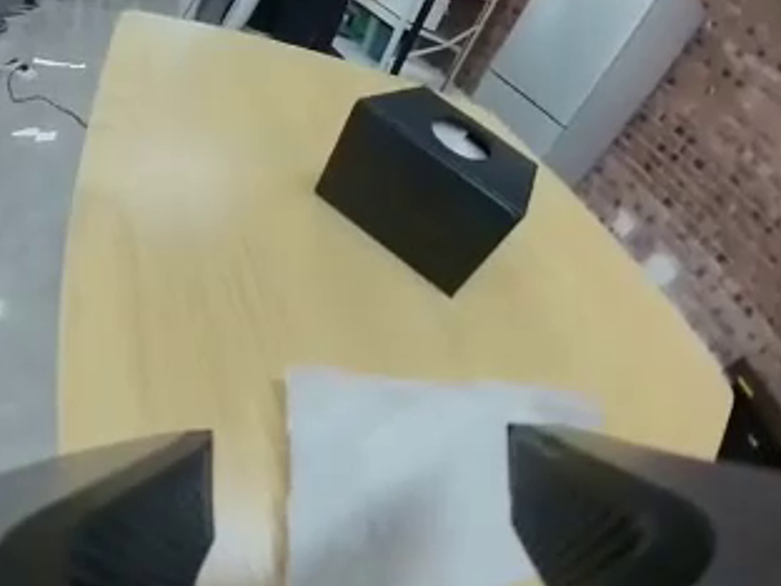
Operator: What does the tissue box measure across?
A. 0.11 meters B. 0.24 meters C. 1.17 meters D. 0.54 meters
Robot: A
